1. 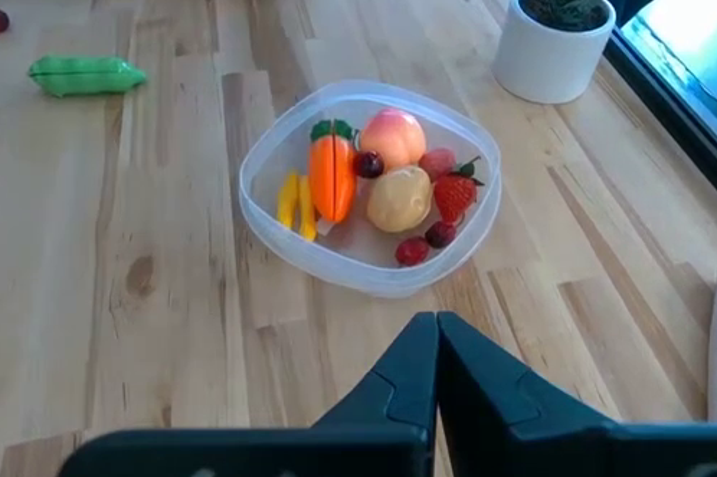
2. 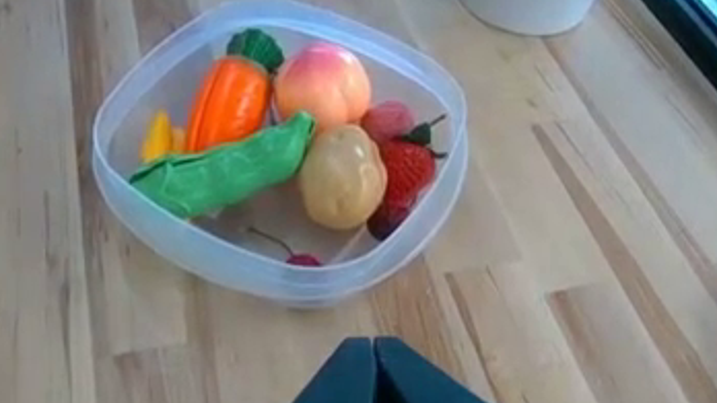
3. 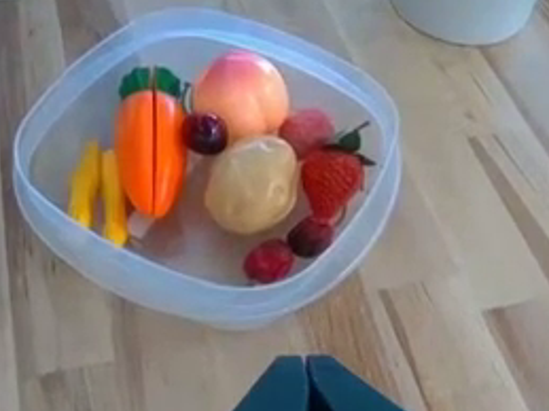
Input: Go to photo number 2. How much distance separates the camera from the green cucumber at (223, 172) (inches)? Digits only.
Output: 13.3
